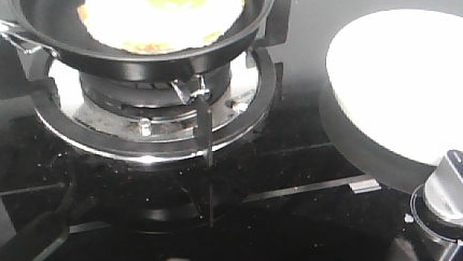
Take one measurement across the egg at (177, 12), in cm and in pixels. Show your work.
Physical size ~ 10.3 cm
Endpoints: (78, 12), (240, 12)
Size in pixels = 240 - 78 = 162 px
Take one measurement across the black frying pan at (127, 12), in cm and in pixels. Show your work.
Physical size ~ 14.6 cm
Endpoints: (14, 12), (267, 12)
Size in pixels = 267 - 14 = 253 px
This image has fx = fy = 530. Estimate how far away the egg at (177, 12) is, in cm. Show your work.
Depth = focal length * physical size / size in pixels = 530 * 10.3 / 162 = 33.7 cm
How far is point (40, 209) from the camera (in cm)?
31.6
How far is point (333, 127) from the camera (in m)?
0.395
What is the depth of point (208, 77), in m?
0.355
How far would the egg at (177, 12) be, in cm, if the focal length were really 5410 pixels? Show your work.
Depth = focal length * physical size / size in pixels = 5410 * 10.3 / 162 = 344.0 cm
